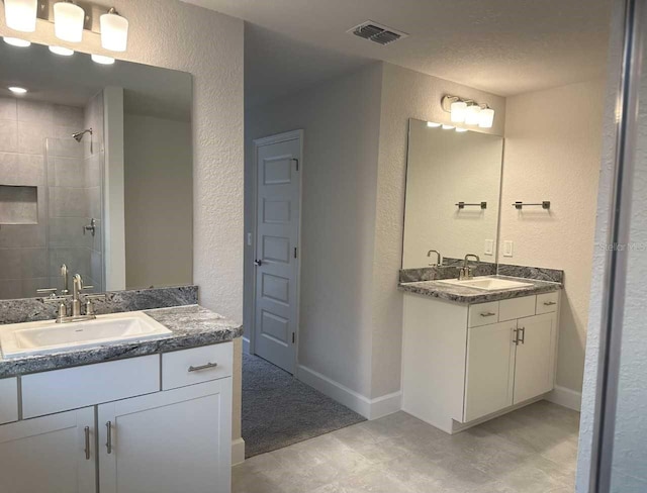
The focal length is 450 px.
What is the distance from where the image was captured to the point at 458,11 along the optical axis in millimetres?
2094

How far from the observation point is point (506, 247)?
3590 millimetres

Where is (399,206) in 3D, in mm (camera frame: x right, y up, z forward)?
(514, 269, 3039)

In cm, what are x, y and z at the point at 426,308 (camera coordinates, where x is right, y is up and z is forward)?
(67, -41, 296)

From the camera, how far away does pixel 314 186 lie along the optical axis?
345 centimetres

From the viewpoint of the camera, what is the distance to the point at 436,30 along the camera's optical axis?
2.32 metres

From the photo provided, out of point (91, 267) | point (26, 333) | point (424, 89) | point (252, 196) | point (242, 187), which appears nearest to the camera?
point (26, 333)

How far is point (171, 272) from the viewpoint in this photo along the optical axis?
2.18 metres

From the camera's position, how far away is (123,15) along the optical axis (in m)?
1.94

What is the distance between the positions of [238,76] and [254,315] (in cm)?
246

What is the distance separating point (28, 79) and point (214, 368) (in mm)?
1382

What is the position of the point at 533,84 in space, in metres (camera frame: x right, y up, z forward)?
(1.50, 1.16, 3.22)

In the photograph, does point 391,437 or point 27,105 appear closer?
point 27,105

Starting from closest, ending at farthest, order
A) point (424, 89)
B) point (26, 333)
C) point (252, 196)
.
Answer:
point (26, 333)
point (424, 89)
point (252, 196)

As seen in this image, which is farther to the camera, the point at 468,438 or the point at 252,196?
the point at 252,196

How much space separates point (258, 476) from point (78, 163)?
173 centimetres

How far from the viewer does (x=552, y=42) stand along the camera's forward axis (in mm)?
2436

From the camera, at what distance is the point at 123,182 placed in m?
2.08

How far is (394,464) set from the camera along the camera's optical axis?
8.02 ft

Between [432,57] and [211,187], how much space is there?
61.0 inches

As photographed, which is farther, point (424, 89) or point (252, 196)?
point (252, 196)

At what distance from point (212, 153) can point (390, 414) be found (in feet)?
6.77

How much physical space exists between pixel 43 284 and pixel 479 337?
2321 mm
